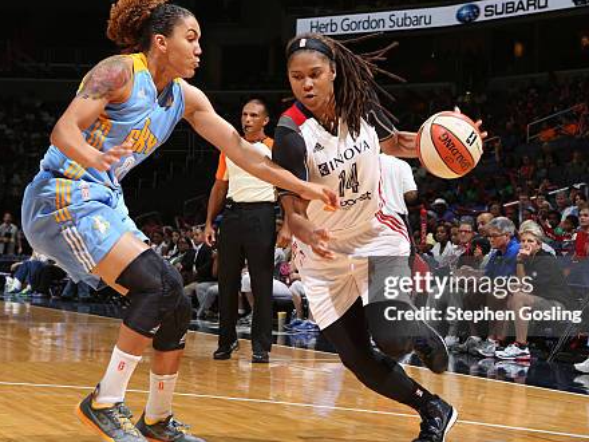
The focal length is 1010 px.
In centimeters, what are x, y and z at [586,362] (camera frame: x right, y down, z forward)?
(246, 119, 852)

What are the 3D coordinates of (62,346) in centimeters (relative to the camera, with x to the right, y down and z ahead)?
(-217, 117, 946)

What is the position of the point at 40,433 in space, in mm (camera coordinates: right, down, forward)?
(-1196, 1001, 4786)

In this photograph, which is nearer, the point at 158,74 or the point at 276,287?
the point at 158,74

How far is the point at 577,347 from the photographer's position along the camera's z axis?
9426mm

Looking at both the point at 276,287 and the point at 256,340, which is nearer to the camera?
the point at 256,340

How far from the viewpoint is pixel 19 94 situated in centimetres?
3372

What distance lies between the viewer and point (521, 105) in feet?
80.0

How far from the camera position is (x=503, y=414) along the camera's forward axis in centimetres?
602

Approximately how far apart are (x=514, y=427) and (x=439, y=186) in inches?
602

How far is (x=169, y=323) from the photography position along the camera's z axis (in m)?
4.54

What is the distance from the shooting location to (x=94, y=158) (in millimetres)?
3862

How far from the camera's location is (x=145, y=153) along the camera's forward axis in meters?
4.50

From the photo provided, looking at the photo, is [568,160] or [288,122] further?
[568,160]

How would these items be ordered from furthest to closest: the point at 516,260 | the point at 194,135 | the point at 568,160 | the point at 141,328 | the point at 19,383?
the point at 194,135 > the point at 568,160 > the point at 516,260 > the point at 19,383 > the point at 141,328

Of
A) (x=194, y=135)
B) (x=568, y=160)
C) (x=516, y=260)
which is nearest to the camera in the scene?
(x=516, y=260)

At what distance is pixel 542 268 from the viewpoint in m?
9.30

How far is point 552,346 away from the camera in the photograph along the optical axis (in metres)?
9.61

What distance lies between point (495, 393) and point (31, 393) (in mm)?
3121

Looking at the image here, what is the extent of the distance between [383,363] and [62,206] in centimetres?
167

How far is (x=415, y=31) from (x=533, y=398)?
20.0m

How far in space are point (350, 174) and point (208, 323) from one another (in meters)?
8.62

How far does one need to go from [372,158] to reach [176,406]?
6.79ft
